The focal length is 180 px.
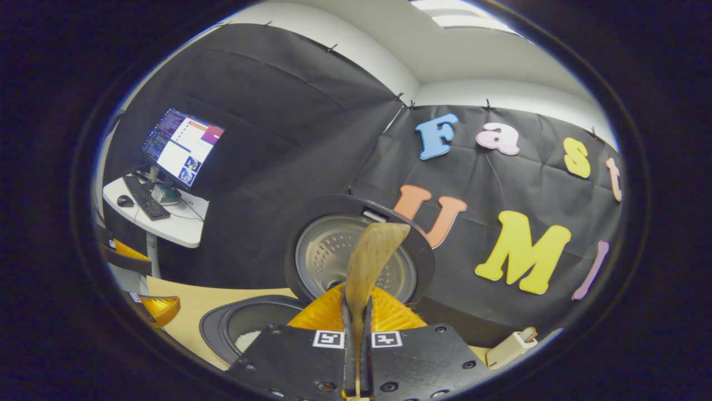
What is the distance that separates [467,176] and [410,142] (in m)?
0.47

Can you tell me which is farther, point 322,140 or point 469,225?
point 322,140

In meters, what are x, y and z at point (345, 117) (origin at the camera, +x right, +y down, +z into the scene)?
(-0.077, -0.630, 1.014)

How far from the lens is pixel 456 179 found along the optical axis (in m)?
0.75

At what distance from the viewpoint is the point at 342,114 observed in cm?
99.3

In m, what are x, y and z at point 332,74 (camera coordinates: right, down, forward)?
(-0.163, -0.938, 0.841)

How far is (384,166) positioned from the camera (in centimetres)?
104.9

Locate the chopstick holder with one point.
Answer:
(509,346)

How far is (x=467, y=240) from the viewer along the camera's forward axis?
0.60 meters

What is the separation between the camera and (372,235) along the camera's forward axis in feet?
0.35

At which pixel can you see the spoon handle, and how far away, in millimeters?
(370,262), 105 millimeters

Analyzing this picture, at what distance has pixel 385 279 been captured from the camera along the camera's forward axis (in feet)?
0.65

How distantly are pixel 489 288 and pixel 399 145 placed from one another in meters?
1.02

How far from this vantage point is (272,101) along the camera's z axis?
0.70m

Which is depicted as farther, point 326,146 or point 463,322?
point 326,146

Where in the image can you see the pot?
(245,328)

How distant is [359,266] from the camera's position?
0.338 ft

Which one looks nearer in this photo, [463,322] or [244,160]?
[463,322]

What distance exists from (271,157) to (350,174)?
49.7 cm

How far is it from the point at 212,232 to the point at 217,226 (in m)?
0.05
